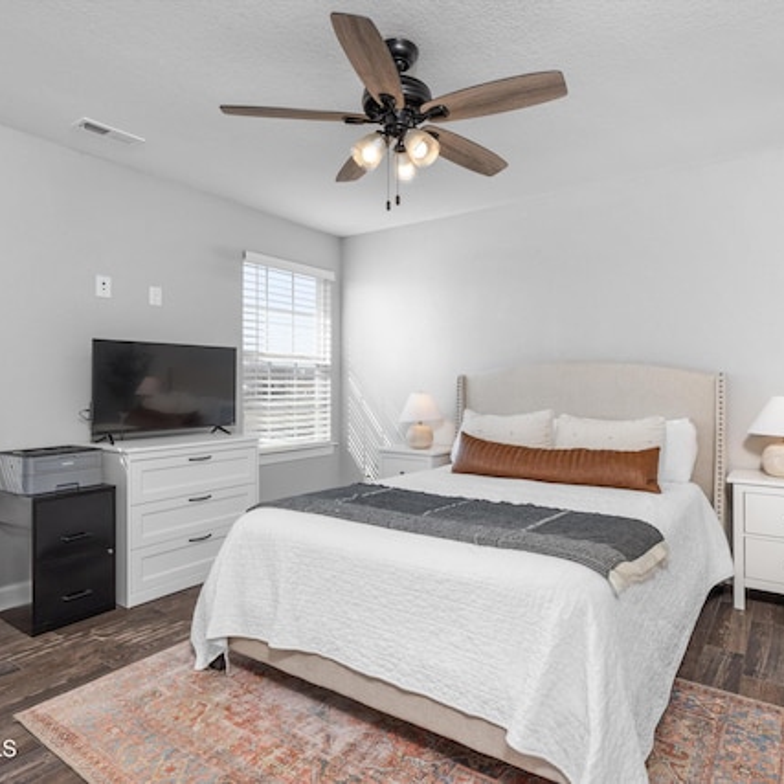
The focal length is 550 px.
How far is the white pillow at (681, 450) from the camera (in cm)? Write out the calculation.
Edges: (685, 417), (674, 483)
Physical size ≈ 38.9 cm
Apparent size = √((685 - 674)² + (483 - 417)²) = 67 px
Distance = focal length · physical size / apparent size = 550 · 38.9 / 67 = 319.3 cm
